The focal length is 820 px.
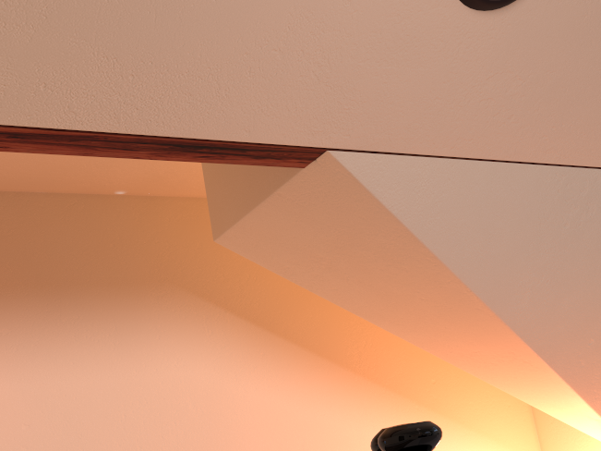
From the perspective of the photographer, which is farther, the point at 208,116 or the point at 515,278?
the point at 515,278

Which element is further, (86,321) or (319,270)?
(86,321)

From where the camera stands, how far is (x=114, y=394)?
294 cm

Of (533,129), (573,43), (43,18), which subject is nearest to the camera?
(43,18)

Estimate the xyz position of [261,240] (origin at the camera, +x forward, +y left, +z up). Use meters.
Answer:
(2.59, 0.12, -0.05)

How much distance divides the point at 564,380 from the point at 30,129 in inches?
76.4

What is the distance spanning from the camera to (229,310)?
3253mm

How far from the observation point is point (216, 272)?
3290 mm

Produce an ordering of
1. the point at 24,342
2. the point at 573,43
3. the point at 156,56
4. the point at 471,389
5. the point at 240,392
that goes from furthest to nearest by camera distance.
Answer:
1. the point at 471,389
2. the point at 240,392
3. the point at 24,342
4. the point at 573,43
5. the point at 156,56

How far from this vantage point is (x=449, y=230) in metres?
2.31

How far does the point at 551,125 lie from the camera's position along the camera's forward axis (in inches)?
90.3

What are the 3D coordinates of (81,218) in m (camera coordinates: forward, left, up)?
(3.13, 0.81, 0.02)

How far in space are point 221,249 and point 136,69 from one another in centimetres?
166

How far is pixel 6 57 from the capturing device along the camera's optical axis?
63.9 inches

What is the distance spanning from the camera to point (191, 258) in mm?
3265

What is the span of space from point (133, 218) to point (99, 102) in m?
1.51

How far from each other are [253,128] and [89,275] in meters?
1.37

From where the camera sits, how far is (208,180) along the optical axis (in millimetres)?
2753

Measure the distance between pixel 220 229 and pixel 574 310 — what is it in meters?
1.20

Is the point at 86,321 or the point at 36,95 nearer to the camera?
the point at 36,95

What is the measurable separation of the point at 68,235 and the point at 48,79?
1.48 m

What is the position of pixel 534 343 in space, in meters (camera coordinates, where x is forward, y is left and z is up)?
(2.63, -0.77, -0.39)

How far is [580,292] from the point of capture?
104 inches
